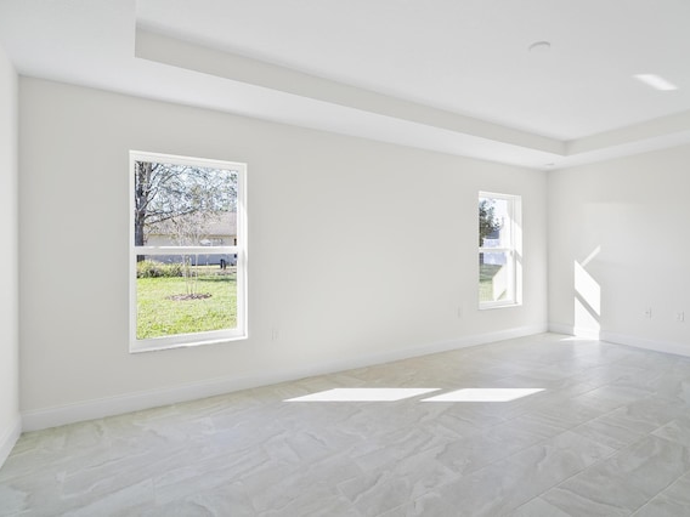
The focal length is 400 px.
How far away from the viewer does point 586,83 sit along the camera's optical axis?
3.37m

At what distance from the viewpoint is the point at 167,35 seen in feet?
8.89

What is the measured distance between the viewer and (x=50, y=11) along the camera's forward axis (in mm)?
2115

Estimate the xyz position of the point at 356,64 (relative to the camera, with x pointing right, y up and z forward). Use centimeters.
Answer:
(9, 149, 311)

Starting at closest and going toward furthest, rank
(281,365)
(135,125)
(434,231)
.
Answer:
(135,125), (281,365), (434,231)

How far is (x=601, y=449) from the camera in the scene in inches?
96.4

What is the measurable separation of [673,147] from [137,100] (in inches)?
226

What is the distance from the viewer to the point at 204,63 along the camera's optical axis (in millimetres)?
2844

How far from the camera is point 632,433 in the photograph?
2657 millimetres

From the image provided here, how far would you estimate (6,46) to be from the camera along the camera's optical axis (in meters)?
2.44

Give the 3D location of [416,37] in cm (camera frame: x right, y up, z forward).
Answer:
(48, 149, 270)

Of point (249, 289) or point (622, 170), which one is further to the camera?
point (622, 170)

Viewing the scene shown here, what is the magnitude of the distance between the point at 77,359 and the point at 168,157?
1.70 meters

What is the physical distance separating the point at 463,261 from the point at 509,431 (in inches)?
111

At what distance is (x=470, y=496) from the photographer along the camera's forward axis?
2.01 metres

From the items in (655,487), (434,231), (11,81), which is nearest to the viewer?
(655,487)

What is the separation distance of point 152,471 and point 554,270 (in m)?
5.77

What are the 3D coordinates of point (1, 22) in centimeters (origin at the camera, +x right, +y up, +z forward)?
(-182, 126, 221)

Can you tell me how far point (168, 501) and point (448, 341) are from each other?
3.75 metres

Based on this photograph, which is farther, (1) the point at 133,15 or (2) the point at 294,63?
(2) the point at 294,63

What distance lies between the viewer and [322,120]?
3802mm

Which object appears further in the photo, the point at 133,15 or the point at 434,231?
the point at 434,231

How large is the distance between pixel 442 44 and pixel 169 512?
320 cm
